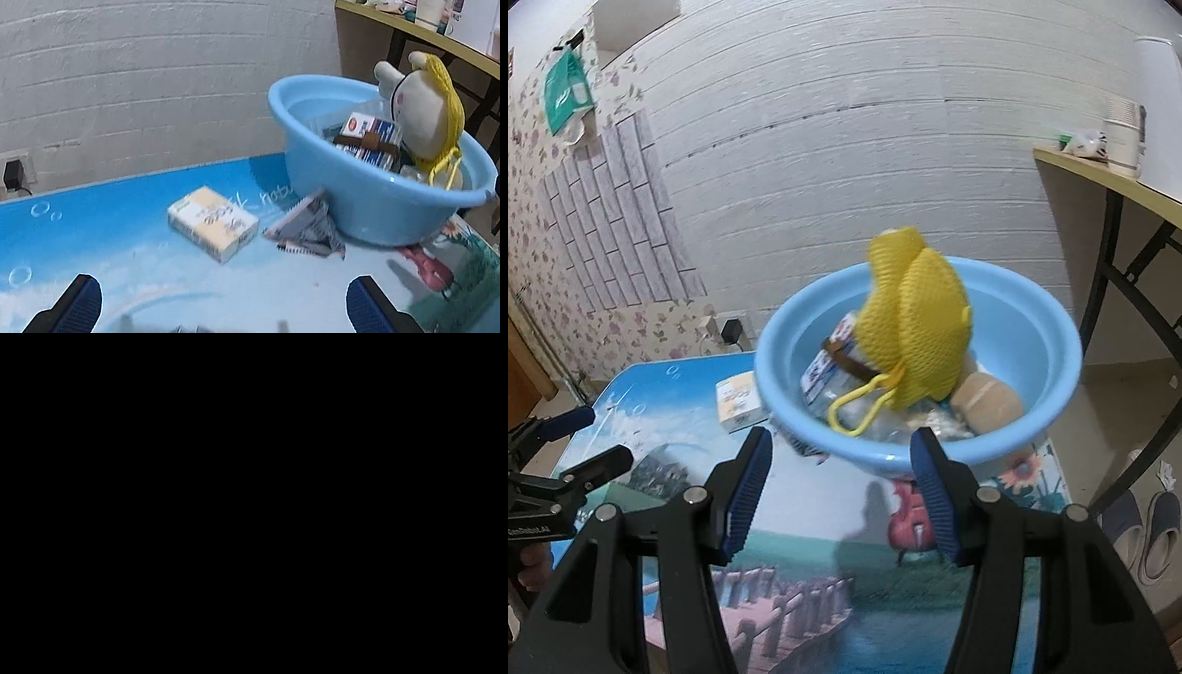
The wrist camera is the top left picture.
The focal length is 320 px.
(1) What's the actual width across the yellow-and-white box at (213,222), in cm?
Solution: The real-world width of the yellow-and-white box at (213,222) is close to 6.6 centimeters.
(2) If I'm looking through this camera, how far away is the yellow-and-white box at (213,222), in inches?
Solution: Seen from the camera, the yellow-and-white box at (213,222) lies at a depth of 9.8 inches.
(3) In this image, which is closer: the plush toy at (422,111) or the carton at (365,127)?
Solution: Comparing how far the plush toy at (422,111) and the carton at (365,127) are from the camera, the nearer is the plush toy.
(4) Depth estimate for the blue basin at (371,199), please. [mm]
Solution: The depth of the blue basin at (371,199) is 219 millimeters.
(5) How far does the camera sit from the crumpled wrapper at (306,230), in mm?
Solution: The distance between the lens and the crumpled wrapper at (306,230) is 250 millimeters.
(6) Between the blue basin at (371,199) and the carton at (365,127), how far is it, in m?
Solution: The 3D distance between the carton at (365,127) and the blue basin at (371,199) comes to 0.070 meters.
